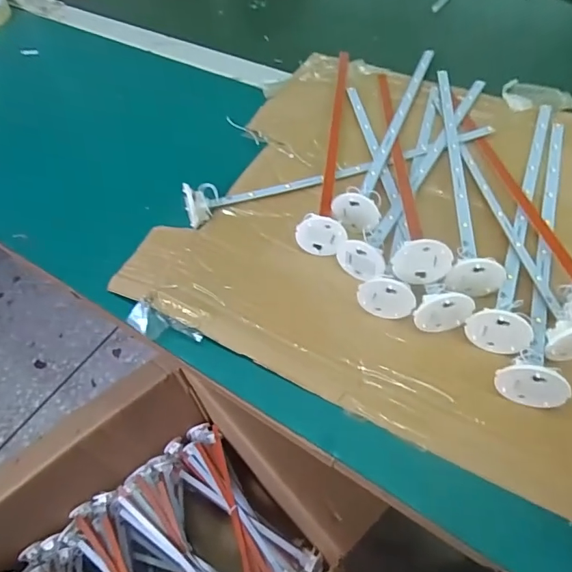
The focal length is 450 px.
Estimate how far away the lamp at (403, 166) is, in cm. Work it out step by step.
Edge pixels: (382, 73), (423, 284)
Real size ≈ 18.6 cm
Size in the image = √((423 - 382)² + (284 - 73)²) = 215 px
Depth = focal length · real size / size in the image = 450 · 18.6 / 215 = 38.9 cm
